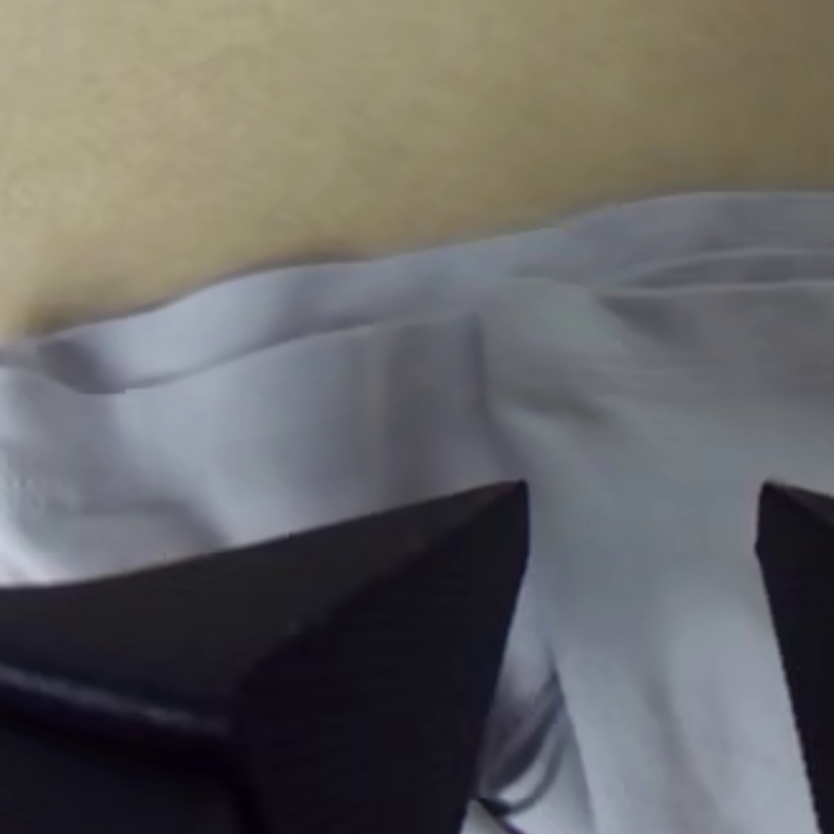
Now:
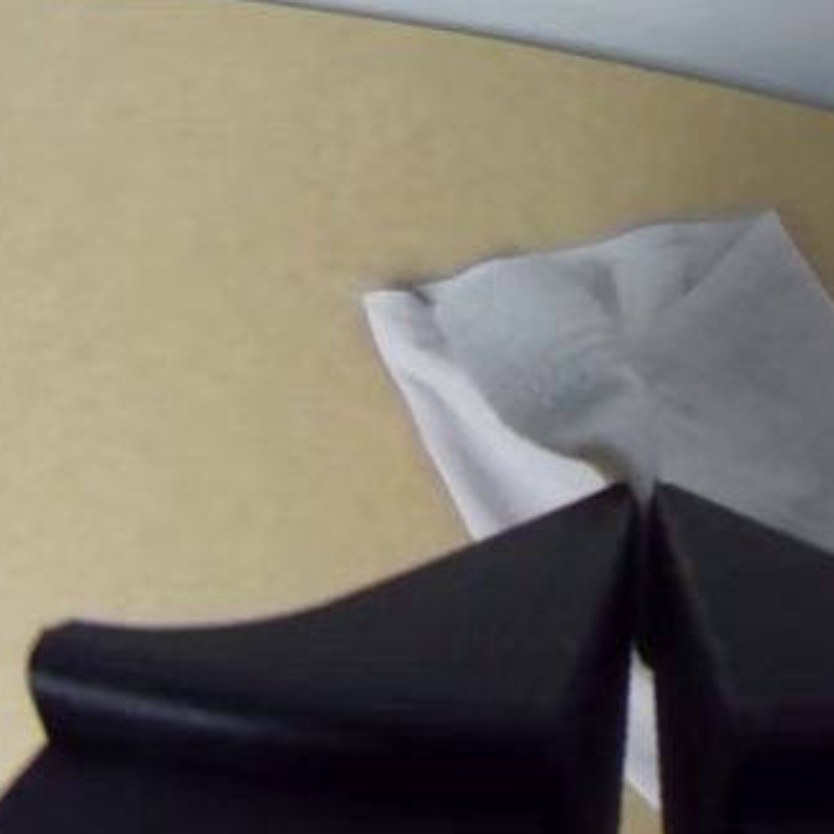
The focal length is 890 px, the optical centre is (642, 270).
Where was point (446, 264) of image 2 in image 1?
[137, 281]
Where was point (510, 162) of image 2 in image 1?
[336, 25]
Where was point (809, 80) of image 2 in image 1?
out of view
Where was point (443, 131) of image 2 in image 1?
out of view
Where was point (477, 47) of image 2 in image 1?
out of view
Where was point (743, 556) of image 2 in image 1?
on the gripper
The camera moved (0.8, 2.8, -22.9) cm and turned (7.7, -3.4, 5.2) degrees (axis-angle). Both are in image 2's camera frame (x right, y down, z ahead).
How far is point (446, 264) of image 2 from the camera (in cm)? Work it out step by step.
Same point in image 1: (137, 281)
Lens distortion: too large to triangulate
Estimated depth ~ 35.8 cm
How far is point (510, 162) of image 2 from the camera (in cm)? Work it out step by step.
Same point in image 1: (336, 25)
Lens distortion: too large to triangulate
Estimated depth ~ 39.3 cm
